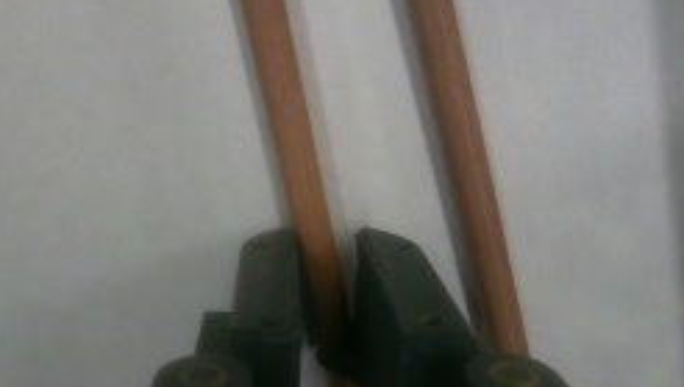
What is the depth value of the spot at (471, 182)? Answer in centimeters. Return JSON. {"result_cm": 11.1}
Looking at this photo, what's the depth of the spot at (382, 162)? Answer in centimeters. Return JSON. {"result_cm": 11.0}
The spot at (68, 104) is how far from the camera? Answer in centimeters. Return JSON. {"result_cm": 10.0}
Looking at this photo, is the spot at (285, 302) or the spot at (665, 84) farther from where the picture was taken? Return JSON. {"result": "spot at (665, 84)"}
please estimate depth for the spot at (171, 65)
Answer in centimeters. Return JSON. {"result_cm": 10.2}
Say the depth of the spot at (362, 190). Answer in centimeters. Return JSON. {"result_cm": 11.0}
